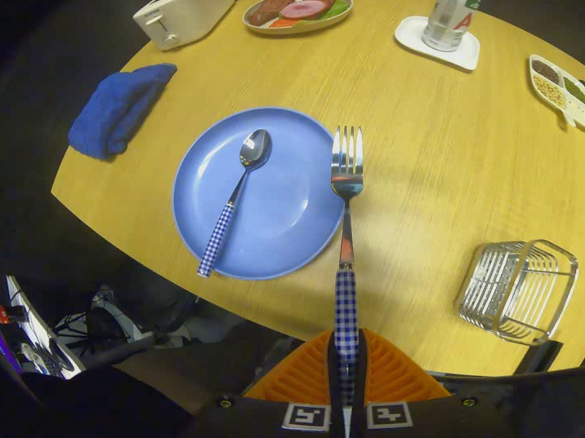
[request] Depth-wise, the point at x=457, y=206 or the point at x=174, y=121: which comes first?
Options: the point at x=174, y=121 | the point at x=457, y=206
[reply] the point at x=457, y=206
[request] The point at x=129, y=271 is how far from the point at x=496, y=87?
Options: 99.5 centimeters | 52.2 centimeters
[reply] 99.5 centimeters
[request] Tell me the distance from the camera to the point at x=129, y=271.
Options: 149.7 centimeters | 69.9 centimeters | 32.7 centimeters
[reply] 69.9 centimeters
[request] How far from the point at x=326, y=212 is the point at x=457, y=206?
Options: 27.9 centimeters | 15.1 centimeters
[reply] 15.1 centimeters
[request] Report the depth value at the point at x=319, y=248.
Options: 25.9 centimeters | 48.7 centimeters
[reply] 25.9 centimeters
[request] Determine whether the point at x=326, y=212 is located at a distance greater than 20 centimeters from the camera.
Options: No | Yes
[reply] Yes
